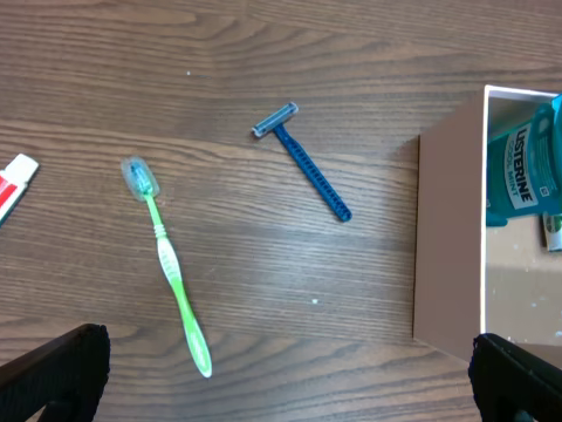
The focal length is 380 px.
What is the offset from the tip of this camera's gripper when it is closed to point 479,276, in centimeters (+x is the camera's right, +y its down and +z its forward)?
(12.4, 0.7, 14.0)

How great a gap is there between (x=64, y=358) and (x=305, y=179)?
27.4cm

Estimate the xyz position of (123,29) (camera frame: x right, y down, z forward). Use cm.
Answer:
(-14.3, -16.4, 34.5)

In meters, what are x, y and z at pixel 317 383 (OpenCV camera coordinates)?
(0.031, 0.144, 0.315)

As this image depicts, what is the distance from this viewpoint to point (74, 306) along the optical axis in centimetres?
30.9

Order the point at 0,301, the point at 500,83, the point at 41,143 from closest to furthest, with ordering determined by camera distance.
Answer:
the point at 0,301
the point at 41,143
the point at 500,83

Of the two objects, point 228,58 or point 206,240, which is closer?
point 206,240

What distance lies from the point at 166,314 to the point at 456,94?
1.089 feet

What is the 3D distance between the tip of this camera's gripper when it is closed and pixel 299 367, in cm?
24.1

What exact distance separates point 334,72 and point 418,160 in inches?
4.47

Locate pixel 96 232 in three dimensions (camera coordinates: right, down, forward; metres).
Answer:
(-0.153, 0.018, 0.318)

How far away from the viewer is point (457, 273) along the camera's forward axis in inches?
10.29

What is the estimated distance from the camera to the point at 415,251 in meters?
0.337

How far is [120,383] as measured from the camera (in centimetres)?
30.3

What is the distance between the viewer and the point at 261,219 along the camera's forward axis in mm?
330

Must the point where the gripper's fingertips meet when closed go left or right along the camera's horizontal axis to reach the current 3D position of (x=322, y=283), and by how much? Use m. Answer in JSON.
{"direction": "right", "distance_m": 0.035}

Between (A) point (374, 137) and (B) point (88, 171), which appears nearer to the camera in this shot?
(B) point (88, 171)

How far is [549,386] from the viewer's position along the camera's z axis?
0.066m

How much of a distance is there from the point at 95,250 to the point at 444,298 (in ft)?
0.914

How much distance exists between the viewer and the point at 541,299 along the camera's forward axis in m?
0.337

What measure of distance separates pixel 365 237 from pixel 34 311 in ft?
0.919

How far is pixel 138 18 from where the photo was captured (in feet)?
1.142

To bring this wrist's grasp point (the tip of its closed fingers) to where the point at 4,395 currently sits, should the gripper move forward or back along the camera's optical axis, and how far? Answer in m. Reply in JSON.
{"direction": "back", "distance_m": 0.032}

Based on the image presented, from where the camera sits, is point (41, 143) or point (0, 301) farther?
point (41, 143)

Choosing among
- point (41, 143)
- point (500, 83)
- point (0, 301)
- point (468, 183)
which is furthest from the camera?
point (500, 83)

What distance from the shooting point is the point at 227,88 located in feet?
1.132

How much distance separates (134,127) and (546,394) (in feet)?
1.103
